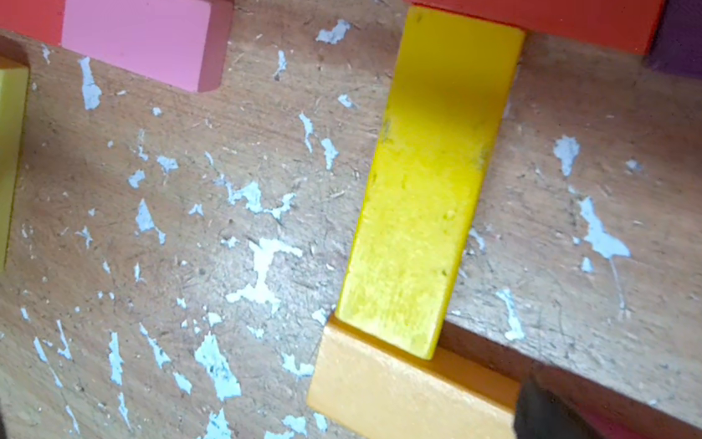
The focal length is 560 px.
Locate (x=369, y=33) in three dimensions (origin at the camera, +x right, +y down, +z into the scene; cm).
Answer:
(0.5, -5.3, 16.9)

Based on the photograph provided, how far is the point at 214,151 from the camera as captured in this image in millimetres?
195

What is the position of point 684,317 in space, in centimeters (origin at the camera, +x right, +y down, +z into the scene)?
(8.4, 2.1, 16.8)

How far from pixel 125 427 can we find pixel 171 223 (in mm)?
88

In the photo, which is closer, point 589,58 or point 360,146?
point 589,58

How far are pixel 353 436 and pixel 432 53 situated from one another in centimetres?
12.3

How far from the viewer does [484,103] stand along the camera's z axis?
15.1 centimetres

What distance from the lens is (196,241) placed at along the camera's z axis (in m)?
0.207

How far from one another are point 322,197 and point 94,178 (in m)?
0.097

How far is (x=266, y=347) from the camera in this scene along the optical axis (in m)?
0.209

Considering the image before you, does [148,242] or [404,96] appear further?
[148,242]

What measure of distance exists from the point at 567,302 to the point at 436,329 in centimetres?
3.7

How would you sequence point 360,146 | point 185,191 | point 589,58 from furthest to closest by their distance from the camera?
1. point 185,191
2. point 360,146
3. point 589,58

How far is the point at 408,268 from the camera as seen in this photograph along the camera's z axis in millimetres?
169

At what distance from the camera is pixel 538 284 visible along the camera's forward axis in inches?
6.92

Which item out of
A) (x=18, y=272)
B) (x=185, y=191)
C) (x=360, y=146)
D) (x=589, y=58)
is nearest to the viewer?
(x=589, y=58)

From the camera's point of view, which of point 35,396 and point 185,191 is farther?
point 35,396

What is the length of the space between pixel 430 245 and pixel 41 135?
0.535ft

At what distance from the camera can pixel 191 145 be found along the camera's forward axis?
0.647 feet

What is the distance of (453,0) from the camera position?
146 millimetres

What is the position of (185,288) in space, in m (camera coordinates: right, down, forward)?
(-0.064, 0.023, 0.214)

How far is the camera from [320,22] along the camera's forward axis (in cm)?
17.2

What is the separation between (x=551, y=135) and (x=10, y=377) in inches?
9.78
